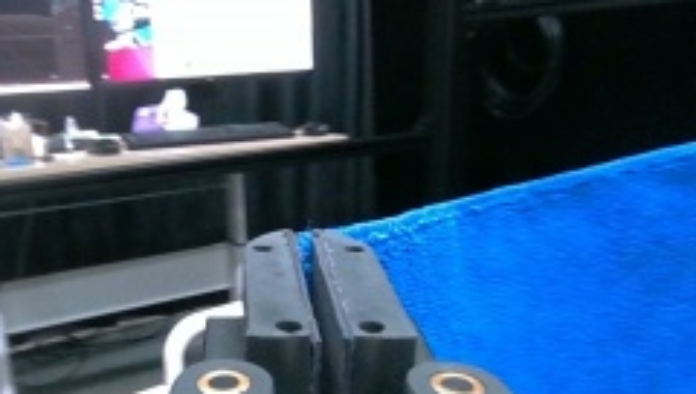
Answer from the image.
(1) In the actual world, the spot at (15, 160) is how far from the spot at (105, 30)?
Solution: 1.8 feet
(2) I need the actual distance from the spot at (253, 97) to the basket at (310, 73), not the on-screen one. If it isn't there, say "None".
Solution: None
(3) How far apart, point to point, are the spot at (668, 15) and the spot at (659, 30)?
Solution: I'd say 0.1 feet.
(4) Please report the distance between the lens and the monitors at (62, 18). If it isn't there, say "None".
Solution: Roughly 5.1 feet.
